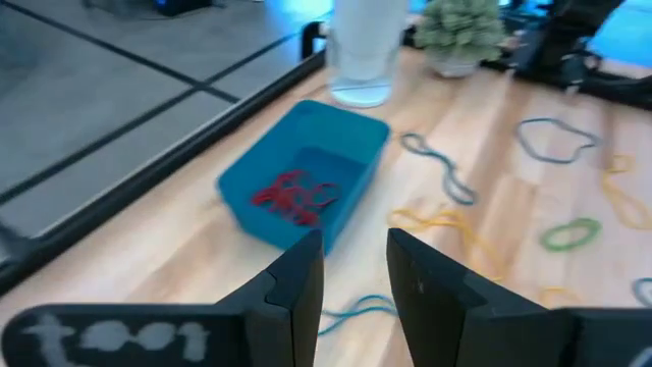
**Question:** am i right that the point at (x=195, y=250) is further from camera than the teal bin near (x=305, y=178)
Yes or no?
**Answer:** No

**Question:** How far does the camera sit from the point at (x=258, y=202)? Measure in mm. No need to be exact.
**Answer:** 385 millimetres

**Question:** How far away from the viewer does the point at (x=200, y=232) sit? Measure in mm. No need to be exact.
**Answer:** 362 millimetres

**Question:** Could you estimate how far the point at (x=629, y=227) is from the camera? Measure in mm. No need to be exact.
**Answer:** 382 millimetres

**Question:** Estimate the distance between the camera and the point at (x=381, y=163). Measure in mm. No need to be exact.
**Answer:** 447 millimetres

